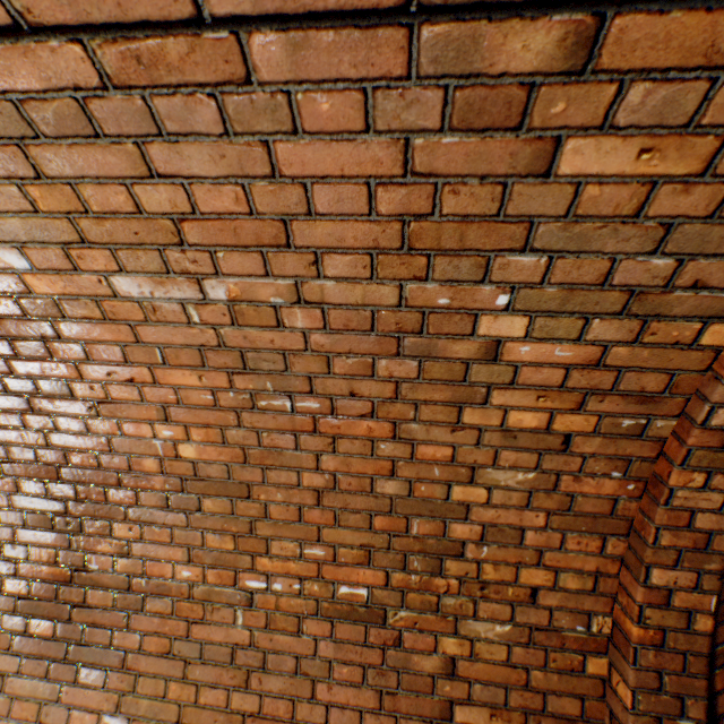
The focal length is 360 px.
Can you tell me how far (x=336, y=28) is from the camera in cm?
64

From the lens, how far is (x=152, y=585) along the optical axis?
1758 millimetres

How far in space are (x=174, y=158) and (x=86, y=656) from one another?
2.33 meters

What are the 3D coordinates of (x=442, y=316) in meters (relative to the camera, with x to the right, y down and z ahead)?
(0.25, -0.14, 1.10)

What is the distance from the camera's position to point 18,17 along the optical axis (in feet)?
1.89

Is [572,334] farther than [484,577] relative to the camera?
No

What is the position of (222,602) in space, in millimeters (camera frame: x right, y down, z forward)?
(-664, 1143, 1722)

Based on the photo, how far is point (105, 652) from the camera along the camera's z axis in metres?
1.78

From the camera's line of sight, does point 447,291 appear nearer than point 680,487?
Yes

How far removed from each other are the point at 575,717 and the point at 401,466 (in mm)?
1330

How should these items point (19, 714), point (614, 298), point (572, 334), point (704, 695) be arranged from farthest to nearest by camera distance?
point (19, 714) > point (704, 695) > point (572, 334) > point (614, 298)

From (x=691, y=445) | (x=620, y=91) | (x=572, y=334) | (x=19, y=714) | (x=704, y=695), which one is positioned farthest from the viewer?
(x=19, y=714)

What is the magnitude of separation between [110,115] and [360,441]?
47.2 inches

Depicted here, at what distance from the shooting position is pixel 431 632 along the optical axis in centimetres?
161

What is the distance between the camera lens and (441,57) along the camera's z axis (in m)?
0.65

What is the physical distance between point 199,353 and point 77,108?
740 millimetres

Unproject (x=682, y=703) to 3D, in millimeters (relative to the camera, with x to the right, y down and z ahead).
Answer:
(1206, 1283, 1361)

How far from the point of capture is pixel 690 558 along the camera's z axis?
1313mm

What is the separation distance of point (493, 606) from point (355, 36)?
6.48 ft

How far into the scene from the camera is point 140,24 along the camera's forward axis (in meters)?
0.57

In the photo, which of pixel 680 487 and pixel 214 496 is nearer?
pixel 680 487

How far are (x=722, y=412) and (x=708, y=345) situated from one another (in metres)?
0.22

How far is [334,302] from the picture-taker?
1116 mm
